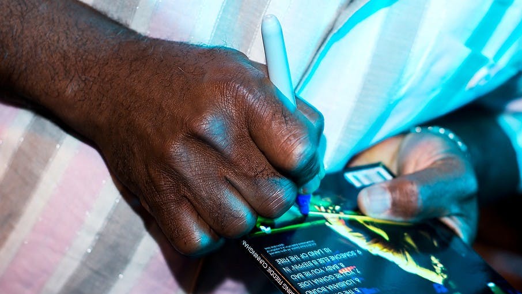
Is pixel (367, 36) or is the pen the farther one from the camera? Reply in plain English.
It would be pixel (367, 36).
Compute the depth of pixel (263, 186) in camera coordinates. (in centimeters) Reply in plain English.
The camera is 54.4 centimetres from pixel (263, 186).
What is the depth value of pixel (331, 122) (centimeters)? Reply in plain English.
Depth: 67.0 centimetres.
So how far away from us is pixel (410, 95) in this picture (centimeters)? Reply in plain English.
70.1 centimetres, roughly.
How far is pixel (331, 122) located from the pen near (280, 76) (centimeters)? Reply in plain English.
About 14.3 centimetres apart.
